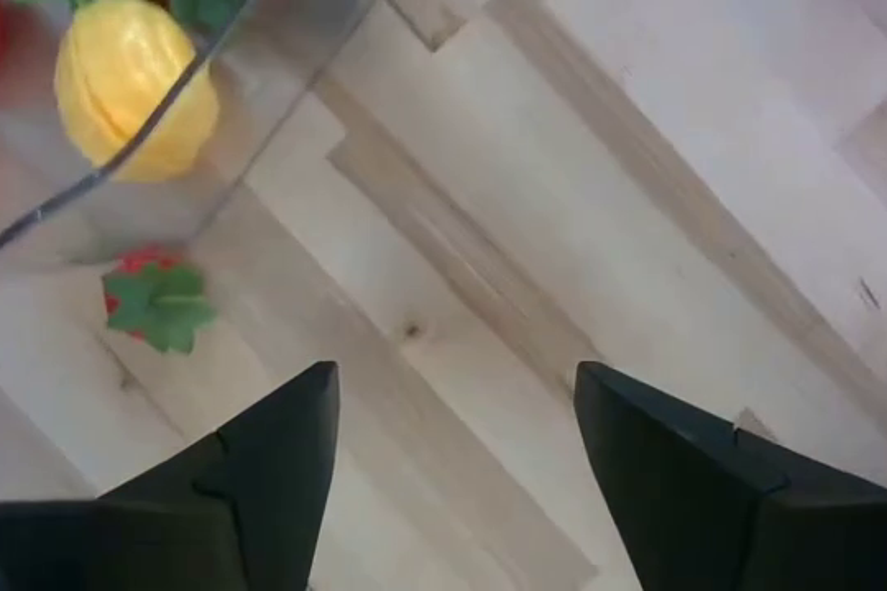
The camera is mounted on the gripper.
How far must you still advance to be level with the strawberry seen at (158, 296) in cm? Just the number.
8.2
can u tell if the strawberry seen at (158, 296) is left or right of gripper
left
